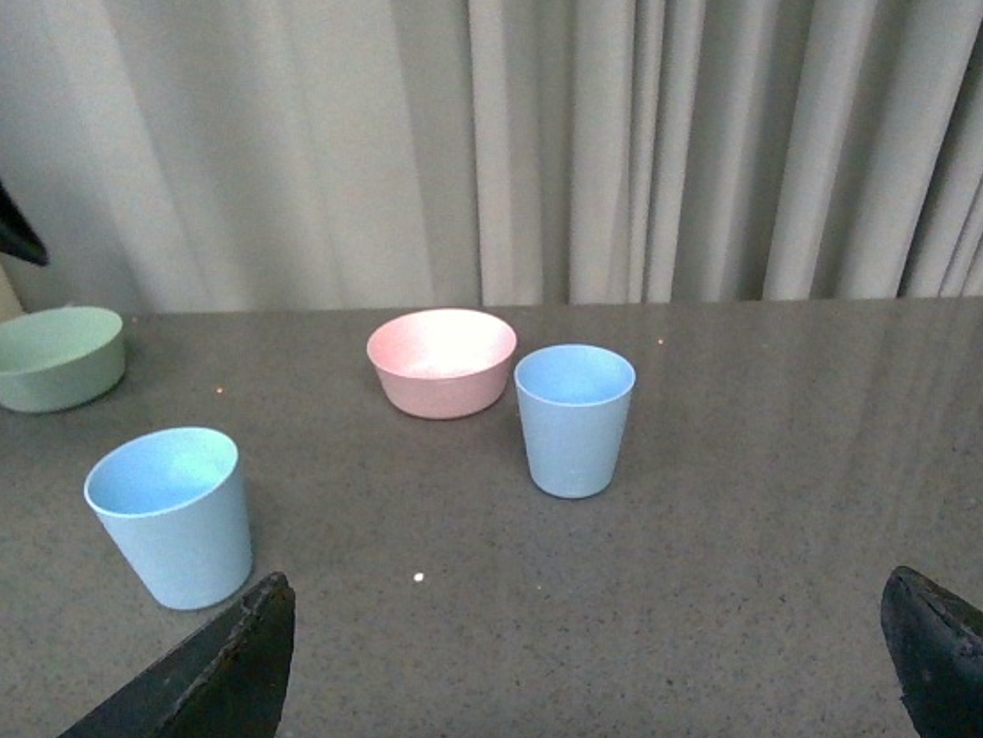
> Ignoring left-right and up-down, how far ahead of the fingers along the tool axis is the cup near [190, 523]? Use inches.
Looks like 8.3 inches.
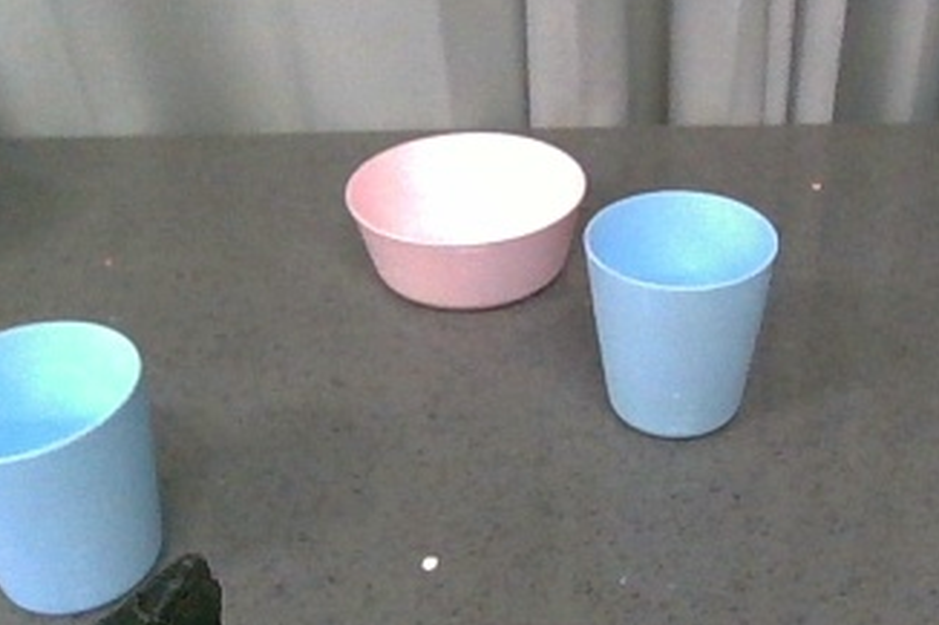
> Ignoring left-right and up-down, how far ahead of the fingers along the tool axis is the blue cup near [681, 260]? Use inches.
Looks like 14.3 inches.
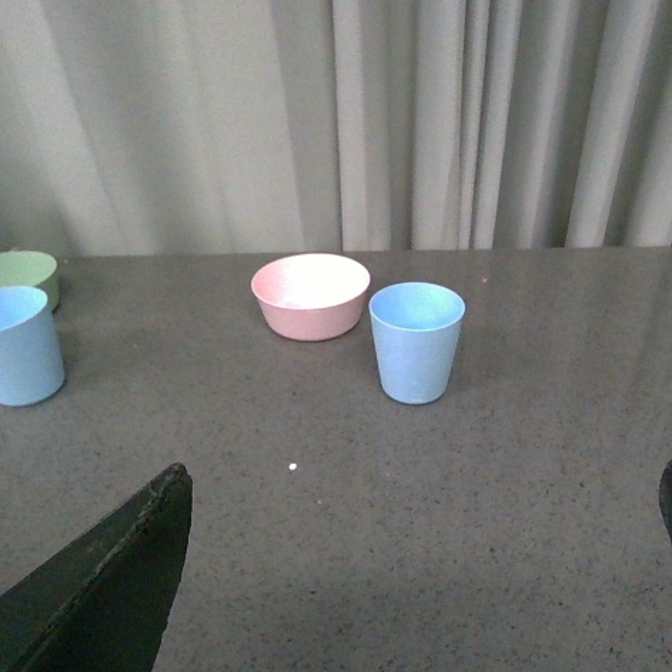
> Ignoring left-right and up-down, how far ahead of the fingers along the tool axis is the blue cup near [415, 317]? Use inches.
Looks like 14.4 inches.
